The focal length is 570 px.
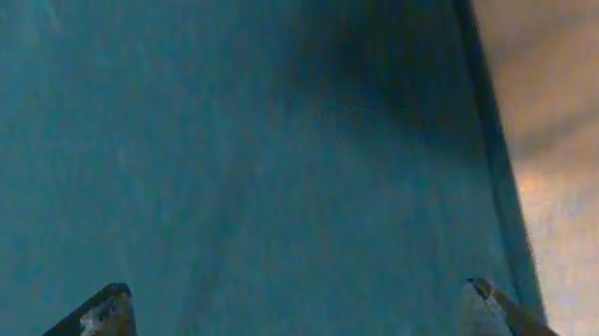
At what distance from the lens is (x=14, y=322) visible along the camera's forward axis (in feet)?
0.646

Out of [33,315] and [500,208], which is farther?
[33,315]

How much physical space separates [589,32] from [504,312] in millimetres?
97

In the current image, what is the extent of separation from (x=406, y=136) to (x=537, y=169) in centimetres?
3.5

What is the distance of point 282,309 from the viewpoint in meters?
0.173

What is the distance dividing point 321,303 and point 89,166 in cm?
8.6

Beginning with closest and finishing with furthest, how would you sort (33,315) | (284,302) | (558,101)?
(558,101), (284,302), (33,315)

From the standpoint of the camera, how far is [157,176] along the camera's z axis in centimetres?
17.9

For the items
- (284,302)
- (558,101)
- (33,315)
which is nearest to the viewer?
(558,101)

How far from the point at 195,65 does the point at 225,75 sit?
0.010 meters

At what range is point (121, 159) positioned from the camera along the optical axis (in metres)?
0.181

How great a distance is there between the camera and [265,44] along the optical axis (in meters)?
0.167

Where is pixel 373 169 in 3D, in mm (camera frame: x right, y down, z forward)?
(21, 0, 163)

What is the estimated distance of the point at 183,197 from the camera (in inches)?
6.98

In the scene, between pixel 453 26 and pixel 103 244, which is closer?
pixel 453 26

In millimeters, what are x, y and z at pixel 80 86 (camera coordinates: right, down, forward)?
(-72, -27, 183)

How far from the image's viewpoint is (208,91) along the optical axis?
172 mm

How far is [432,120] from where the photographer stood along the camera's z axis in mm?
157

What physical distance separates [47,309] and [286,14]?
12.6 cm

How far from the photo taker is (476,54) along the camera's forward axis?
153 mm

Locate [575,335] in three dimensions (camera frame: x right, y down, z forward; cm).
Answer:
(7.3, 4.4, 15.4)

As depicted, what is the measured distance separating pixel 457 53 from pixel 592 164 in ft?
0.150

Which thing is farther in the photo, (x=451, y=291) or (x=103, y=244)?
(x=103, y=244)
